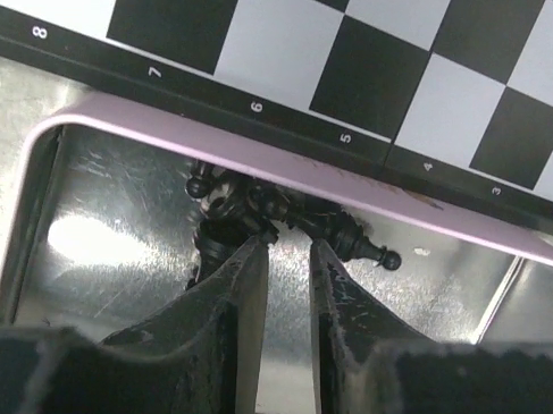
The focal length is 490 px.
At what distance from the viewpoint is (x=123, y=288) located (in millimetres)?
181

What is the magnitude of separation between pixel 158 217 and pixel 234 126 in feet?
0.145

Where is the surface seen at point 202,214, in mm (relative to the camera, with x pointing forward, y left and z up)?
(176, 26, -3)

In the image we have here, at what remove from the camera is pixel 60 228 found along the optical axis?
0.168 metres

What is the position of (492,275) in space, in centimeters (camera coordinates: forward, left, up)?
(21.1, -9.5, -3.0)

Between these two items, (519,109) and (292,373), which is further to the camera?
(292,373)

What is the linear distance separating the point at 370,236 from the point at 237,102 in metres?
0.077

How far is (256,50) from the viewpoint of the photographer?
0.484 feet

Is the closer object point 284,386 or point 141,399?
point 141,399

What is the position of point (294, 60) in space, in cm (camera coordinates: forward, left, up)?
(15.1, -0.6, 4.5)

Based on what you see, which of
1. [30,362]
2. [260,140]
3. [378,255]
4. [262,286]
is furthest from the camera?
[378,255]

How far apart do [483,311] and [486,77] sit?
109 millimetres

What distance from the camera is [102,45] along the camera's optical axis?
14.0 cm

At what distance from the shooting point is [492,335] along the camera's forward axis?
0.220 m

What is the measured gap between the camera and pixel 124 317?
0.608 feet

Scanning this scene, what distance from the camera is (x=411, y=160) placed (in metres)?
0.170

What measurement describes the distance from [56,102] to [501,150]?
0.154 metres

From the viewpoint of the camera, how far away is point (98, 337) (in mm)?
186

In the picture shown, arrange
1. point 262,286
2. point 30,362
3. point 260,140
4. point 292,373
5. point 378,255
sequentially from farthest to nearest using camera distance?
point 292,373 > point 378,255 > point 260,140 > point 262,286 > point 30,362

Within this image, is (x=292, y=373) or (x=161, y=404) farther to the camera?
(x=292, y=373)

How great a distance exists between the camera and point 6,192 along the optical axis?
0.166 metres

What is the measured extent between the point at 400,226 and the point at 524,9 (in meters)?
0.089

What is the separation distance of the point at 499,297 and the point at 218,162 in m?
0.157
